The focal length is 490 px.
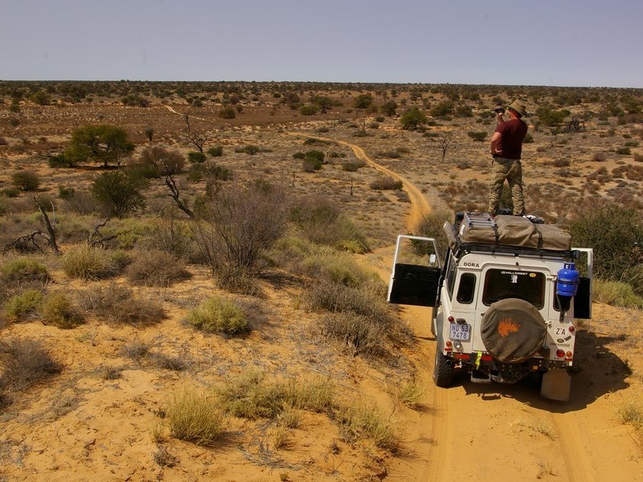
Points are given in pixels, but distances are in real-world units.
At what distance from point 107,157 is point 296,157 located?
13.9 metres

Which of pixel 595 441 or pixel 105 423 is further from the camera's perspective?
pixel 595 441

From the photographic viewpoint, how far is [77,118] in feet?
194

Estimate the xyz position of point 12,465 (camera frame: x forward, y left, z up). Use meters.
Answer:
(4.18, 2.65, -1.93)

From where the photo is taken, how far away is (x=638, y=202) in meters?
24.9

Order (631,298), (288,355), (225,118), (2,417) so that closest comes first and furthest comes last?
(2,417), (288,355), (631,298), (225,118)

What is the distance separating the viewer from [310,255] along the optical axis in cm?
1266

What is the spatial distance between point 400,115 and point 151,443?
68.7 meters

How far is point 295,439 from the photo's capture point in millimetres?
5148

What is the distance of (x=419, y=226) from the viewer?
60.7ft

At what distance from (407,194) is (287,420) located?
78.9 feet

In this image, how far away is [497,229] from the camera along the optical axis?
6.20 m

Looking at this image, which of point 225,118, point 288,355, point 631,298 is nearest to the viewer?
point 288,355

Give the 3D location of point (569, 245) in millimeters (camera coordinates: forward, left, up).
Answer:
(6035, -3079, -55)

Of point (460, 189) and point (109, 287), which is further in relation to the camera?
point (460, 189)

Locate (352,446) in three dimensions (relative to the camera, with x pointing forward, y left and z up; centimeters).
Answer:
(525, -33, -222)

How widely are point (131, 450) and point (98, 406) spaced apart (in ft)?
2.81

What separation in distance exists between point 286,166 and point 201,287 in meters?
27.8

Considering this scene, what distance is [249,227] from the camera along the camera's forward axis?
9289 mm

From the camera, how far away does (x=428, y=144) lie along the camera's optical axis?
48781 millimetres

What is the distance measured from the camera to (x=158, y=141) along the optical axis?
45781 millimetres

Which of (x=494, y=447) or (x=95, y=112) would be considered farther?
(x=95, y=112)

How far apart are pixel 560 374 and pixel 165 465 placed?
4.96m
